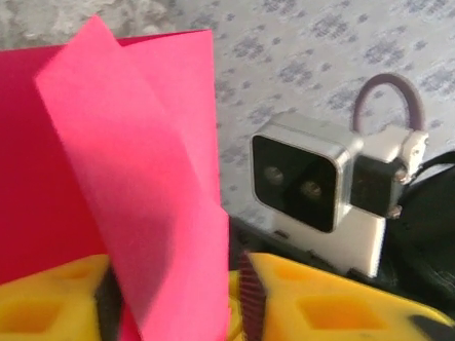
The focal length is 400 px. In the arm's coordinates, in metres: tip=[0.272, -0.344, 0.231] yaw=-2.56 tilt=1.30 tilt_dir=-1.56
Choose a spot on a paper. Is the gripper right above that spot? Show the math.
Paper: at (162, 266)
Where the gripper would land: (165, 276)
Gap right in the image ≈ -0.001 m
Gap up in the image ≈ 0.002 m
Image right, in the arm's axes = (cos(yaw), sin(yaw)) = (cos(-2.56), sin(-2.56)) = (-0.836, -0.549)
Image up, in the arm's axes = (-sin(yaw), cos(yaw)) = (0.549, -0.836)
Move = gap right × image right + gap up × image up = -0.001 × (-0.836, -0.549) + 0.002 × (0.549, -0.836) = (0.002, -0.001) m
Target = tip + move = (0.272, -0.344) + (0.002, -0.001) = (0.274, -0.345) m
Distance to move = √(0.002² + (-0.001)²) = 0.002 m
Lined up (within 0.02 m)? 0.002 < 0.02, so yes
